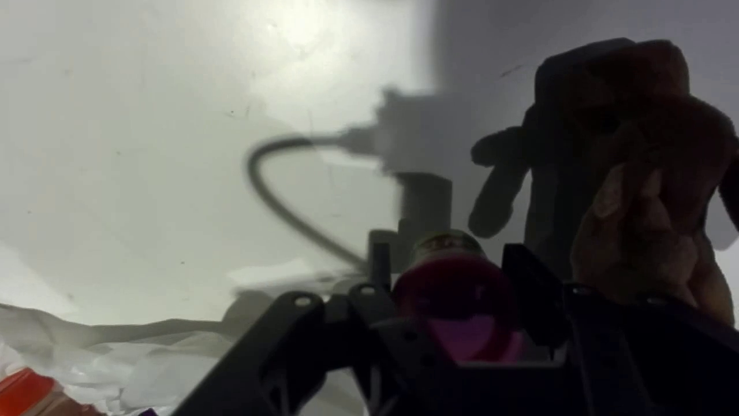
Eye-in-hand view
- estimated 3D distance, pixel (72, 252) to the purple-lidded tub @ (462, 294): 21.9cm.
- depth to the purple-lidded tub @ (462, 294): 15.0cm.
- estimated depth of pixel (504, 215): 22.4cm.
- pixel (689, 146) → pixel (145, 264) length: 26.0cm.
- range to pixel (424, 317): 15.0cm.
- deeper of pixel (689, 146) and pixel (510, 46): Pixel (510, 46).
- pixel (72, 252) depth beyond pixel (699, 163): 9.8cm.
